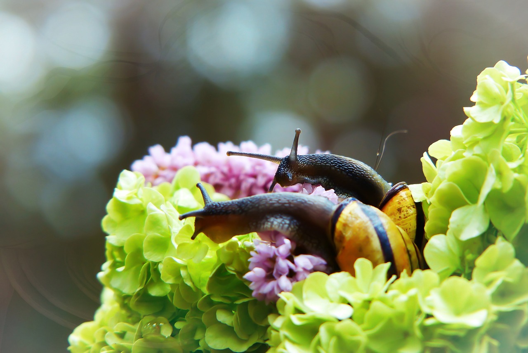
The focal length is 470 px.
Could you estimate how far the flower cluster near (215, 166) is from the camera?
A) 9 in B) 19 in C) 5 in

C) 5 in

